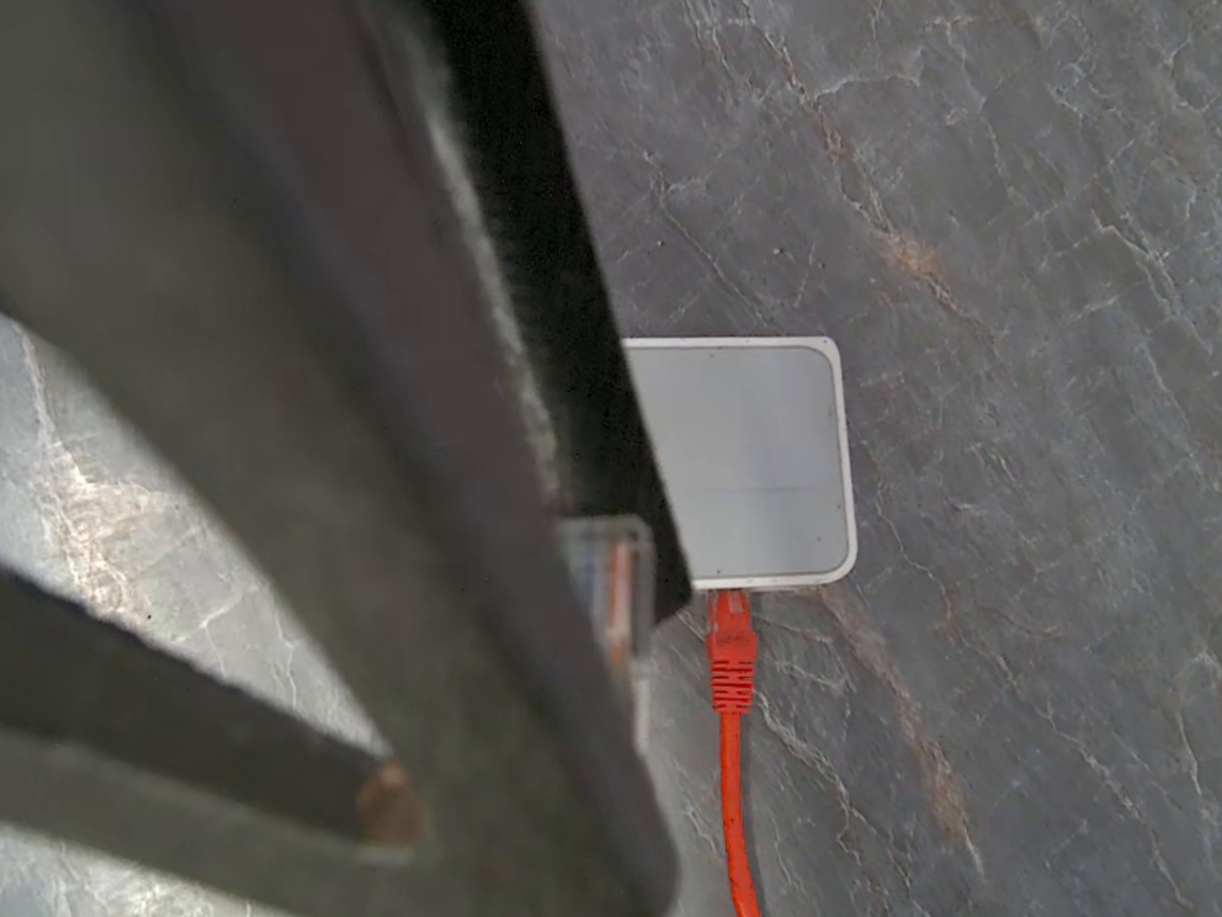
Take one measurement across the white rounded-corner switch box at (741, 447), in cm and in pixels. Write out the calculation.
True size ≈ 7.0 cm
Edges: (731, 338), (754, 588)
Size in pixels = √((754 − 731)² + (588 − 338)²) = 251 px
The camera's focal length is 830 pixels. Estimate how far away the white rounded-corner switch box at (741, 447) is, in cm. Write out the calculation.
Distance from the camera = focal length × true size ÷ size in pixels = 830 × 7.0 ÷ 251 = 23.1 cm
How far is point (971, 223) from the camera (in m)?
0.286
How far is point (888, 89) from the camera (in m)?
0.290
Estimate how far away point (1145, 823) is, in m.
0.262
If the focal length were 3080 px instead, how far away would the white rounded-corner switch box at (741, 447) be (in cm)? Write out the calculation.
Distance from the camera = focal length × true size ÷ size in pixels = 3080 × 7.0 ÷ 251 = 85.9 cm
